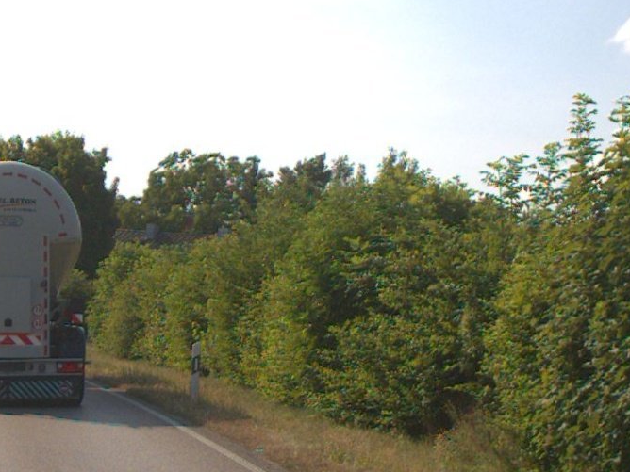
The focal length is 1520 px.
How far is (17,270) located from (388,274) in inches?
239

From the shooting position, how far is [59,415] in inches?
865

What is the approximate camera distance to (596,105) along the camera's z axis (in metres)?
14.6

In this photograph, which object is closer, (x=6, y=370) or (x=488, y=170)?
(x=488, y=170)

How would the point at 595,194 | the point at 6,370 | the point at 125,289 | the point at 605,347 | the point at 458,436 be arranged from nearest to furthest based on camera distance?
the point at 605,347
the point at 595,194
the point at 458,436
the point at 6,370
the point at 125,289

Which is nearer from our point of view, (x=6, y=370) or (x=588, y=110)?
(x=588, y=110)

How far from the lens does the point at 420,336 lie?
19407mm

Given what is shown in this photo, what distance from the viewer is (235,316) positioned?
1190 inches

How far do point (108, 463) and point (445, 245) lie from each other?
5323 mm

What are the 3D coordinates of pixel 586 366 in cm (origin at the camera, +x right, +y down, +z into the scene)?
(243, 113, 1428)

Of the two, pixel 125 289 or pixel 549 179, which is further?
pixel 125 289

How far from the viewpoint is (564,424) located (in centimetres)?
1420

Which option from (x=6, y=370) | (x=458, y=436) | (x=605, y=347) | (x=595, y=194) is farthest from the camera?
(x=6, y=370)

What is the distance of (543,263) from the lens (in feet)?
51.5

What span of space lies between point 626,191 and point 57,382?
1222cm

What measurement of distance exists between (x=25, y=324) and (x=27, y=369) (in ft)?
2.21

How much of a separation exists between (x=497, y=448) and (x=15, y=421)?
7.76 metres

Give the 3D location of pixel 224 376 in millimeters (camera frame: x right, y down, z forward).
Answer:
(-1835, 2749, 31233)

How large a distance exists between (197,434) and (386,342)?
9.67ft

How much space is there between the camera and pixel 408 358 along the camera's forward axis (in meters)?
20.0

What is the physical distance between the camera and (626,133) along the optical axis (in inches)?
581

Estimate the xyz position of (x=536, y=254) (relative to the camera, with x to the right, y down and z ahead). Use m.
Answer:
(2.36, 0.20, 16.97)

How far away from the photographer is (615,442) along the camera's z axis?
13.2 m
